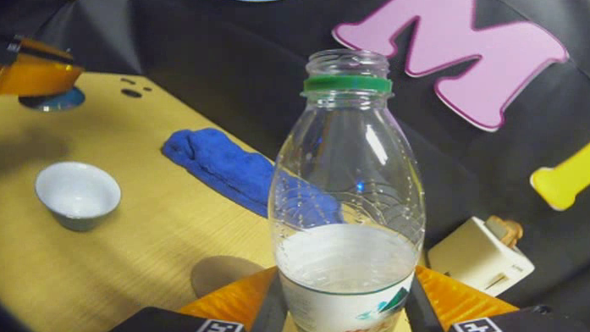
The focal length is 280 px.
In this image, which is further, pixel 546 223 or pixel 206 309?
pixel 546 223

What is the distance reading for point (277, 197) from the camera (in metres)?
0.100

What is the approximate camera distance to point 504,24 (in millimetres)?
310

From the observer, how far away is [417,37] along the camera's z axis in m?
0.374

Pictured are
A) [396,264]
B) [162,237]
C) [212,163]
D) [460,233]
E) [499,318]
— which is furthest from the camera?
[460,233]

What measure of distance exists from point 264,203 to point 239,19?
0.383 meters

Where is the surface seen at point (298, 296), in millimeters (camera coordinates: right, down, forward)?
(-1, 62, 102)

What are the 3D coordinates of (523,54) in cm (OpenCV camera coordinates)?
(41.1, -24.7, 32.4)

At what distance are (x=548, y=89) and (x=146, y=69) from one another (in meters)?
0.905

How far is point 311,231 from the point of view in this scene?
9.1 cm

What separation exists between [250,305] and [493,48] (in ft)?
1.762

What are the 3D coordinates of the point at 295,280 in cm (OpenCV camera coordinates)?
(-0.2, 5.2, 9.9)

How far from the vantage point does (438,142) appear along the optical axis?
0.452m

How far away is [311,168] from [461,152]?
47.5 cm

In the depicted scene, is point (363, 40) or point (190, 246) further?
point (363, 40)

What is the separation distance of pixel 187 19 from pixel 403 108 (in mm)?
497

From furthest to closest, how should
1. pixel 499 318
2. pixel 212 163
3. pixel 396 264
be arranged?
pixel 212 163
pixel 396 264
pixel 499 318

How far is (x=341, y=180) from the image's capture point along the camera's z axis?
8.6cm

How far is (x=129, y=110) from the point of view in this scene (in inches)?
15.50

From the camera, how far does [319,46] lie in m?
0.429

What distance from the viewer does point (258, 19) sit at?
1.406ft

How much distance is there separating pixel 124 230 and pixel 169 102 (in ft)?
1.254
